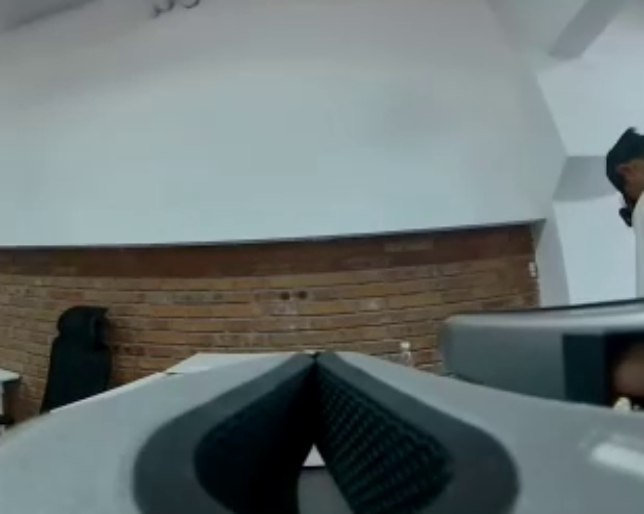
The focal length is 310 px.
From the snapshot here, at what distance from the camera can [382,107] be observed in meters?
1.279

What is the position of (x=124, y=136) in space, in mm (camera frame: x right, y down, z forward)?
(-957, -555, 1285)

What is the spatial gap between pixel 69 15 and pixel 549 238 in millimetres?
3136

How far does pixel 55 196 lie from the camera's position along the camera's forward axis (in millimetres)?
1263

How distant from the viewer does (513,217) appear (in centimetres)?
122.7

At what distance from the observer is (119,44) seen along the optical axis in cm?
134.2

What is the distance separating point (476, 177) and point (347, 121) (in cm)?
61.4

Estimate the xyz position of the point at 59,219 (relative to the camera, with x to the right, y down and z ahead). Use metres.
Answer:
(-1.266, -0.139, 1.252)

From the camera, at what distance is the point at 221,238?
123.5 cm

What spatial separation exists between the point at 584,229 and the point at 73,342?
2327 millimetres

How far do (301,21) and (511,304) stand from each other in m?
1.732

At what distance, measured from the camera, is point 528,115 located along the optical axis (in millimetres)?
1209

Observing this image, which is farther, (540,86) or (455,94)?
(455,94)

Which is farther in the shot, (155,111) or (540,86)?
(155,111)

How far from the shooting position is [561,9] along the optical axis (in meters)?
0.891

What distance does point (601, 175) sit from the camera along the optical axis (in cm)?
108.5

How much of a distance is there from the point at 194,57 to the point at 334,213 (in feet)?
3.558

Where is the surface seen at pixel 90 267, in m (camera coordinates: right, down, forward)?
(-1.149, 0.085, 1.374)

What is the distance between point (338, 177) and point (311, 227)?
9.30 inches

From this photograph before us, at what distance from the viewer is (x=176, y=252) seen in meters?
1.374
